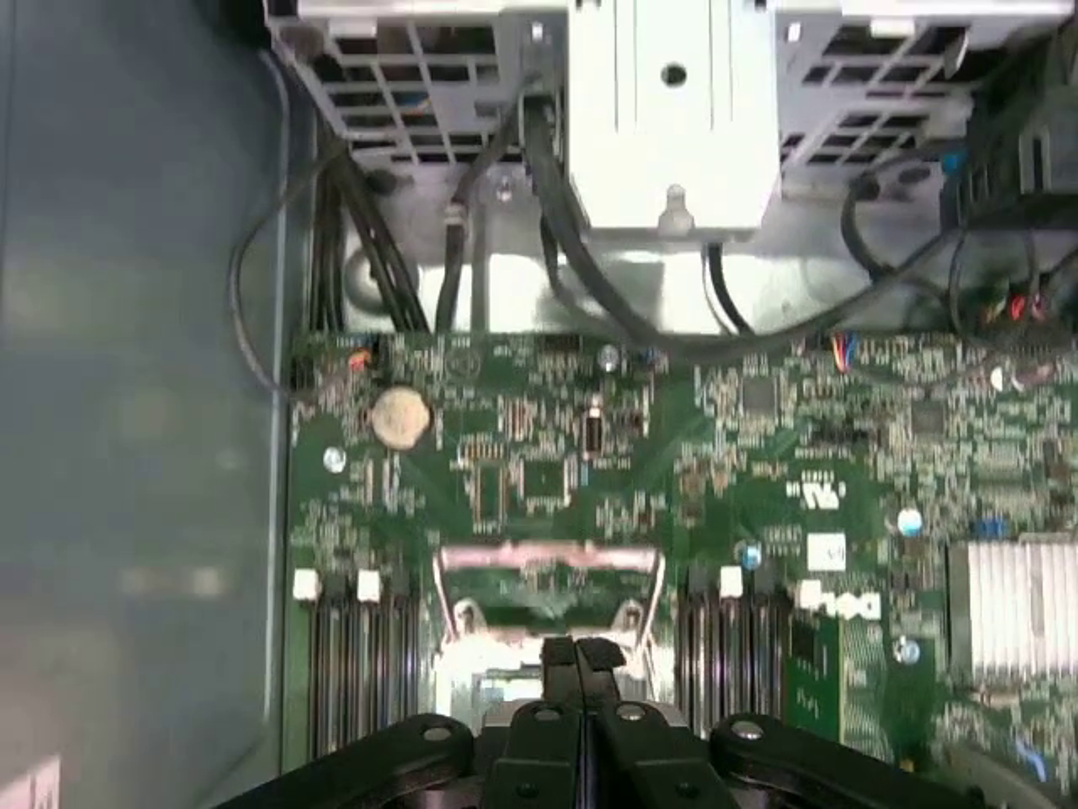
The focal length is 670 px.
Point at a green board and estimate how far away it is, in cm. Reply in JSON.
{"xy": [570, 484], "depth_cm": 22.9}
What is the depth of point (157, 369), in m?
0.157
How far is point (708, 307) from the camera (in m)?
0.245
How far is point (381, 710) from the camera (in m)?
0.222
